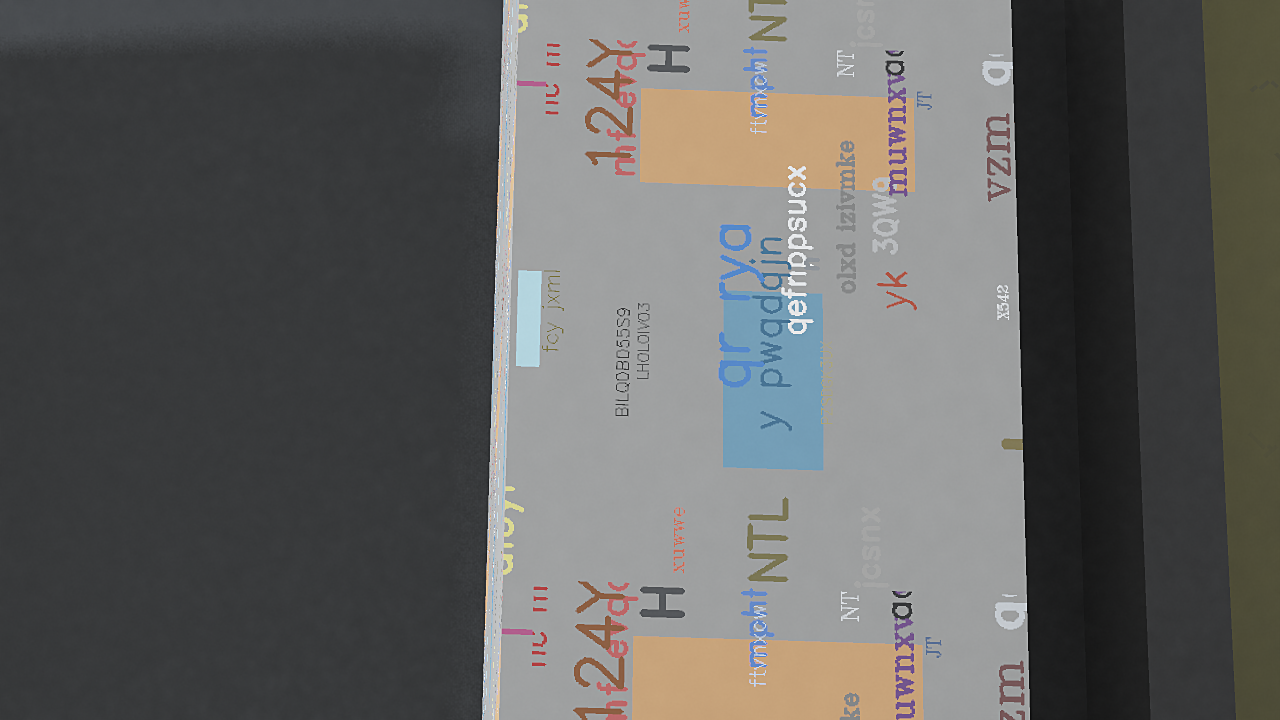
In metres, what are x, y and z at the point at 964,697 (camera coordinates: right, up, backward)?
(0.038, -0.039, -0.469)

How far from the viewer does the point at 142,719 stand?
650mm

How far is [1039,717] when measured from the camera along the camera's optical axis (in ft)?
2.139

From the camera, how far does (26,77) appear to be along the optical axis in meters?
0.695

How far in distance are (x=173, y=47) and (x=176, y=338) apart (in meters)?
0.055

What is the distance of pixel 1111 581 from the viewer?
24.57 inches

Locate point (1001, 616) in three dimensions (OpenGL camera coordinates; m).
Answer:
(0.042, -0.030, -0.473)

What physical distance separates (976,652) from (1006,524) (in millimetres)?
17

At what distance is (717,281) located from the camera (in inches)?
19.20

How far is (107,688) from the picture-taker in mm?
652

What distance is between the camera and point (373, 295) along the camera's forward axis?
68.0 cm

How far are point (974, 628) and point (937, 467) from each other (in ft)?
0.067

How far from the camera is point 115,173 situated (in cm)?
68.8

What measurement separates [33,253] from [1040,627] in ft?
0.590

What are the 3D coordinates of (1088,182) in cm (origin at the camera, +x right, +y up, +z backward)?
(7.3, 2.9, -66.3)

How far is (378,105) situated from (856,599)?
0.798 ft

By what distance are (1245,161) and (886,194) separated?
0.707 feet

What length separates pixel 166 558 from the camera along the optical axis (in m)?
0.661
